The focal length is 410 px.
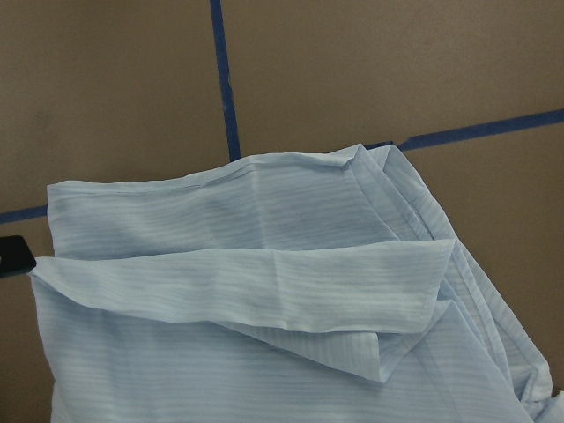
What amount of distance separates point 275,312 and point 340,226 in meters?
0.080

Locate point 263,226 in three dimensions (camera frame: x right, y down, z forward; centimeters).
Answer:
(-1.6, 1.2, 31.9)

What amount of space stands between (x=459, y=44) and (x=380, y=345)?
0.766ft

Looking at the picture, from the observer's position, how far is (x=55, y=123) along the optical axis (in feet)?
1.235

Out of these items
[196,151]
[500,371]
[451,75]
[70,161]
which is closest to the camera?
[500,371]

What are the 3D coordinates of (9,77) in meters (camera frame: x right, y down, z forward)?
(-0.268, -0.129, 0.396)

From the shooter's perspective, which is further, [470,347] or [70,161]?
[70,161]

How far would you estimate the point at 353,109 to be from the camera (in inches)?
12.69

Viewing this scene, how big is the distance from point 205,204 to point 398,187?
15.3 cm

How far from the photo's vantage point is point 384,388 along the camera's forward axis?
11.09 inches

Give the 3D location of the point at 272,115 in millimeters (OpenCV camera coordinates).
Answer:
(-9, -78, 335)

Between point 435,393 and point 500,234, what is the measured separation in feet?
0.386

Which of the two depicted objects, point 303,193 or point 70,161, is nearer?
point 303,193

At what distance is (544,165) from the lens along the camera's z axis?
287 millimetres

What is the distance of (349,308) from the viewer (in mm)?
288

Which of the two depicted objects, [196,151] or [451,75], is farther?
[196,151]

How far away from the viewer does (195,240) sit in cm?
32.9

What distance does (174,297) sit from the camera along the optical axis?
1.025ft

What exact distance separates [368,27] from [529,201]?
0.182 m

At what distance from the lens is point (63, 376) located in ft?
1.008

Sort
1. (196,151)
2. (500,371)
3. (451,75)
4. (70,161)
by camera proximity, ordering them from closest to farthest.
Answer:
(500,371) < (451,75) < (196,151) < (70,161)

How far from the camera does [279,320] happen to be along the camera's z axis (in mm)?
295

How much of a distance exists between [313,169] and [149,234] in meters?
0.144
